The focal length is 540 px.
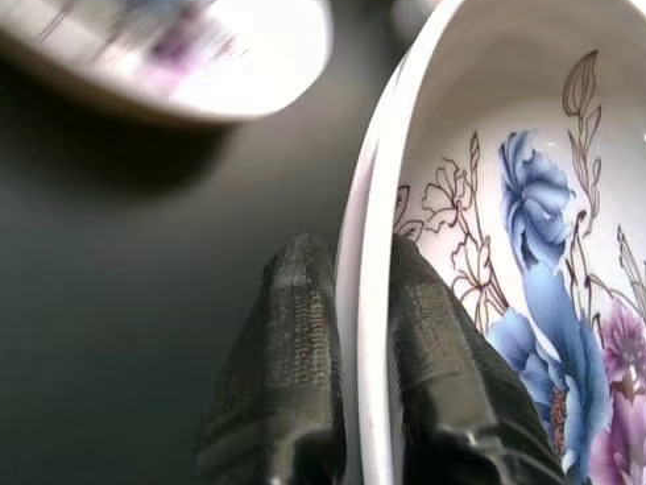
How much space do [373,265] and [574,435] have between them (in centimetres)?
10.1

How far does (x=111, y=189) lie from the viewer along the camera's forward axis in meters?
0.18

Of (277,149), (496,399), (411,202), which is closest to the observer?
(496,399)

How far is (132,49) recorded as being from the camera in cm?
19.9

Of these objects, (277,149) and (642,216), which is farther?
(277,149)

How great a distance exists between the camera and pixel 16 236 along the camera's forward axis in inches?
5.78

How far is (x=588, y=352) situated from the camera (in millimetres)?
155

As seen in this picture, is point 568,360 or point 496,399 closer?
point 496,399

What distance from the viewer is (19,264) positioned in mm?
144

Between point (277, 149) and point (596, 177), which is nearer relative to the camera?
point (596, 177)

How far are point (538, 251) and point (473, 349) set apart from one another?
9.5 centimetres

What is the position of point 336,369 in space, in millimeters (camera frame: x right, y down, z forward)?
(2, 15, 64)

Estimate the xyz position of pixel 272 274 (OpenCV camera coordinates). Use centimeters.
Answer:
(-0.7, 0.4, 7.4)

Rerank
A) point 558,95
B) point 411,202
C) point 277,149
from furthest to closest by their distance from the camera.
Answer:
point 277,149 > point 558,95 > point 411,202

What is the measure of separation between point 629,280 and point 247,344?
0.14 meters

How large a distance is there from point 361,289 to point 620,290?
0.12 meters

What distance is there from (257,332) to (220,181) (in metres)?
0.17

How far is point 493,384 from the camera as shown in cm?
6.4

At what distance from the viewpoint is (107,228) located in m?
0.17

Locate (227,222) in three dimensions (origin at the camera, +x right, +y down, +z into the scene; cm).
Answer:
(-3.9, -0.8, 21.5)

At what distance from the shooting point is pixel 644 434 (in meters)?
0.16

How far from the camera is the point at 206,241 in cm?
20.1
